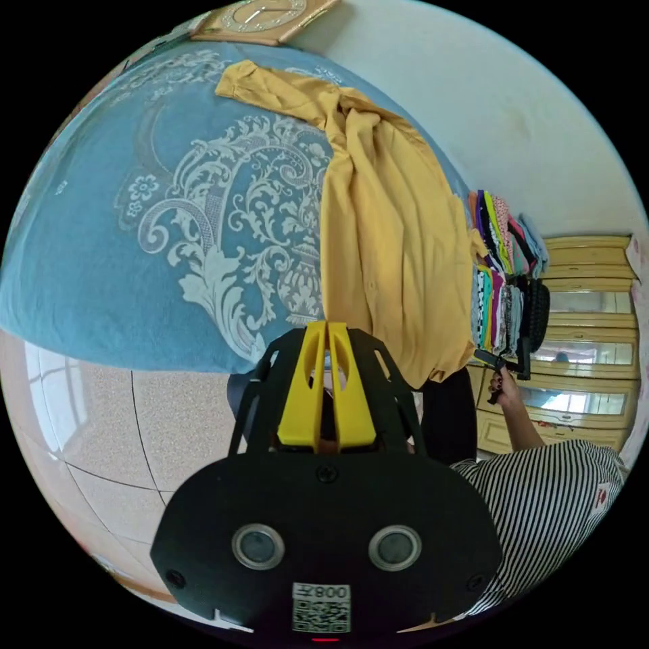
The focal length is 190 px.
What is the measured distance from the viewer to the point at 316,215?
26.2 cm
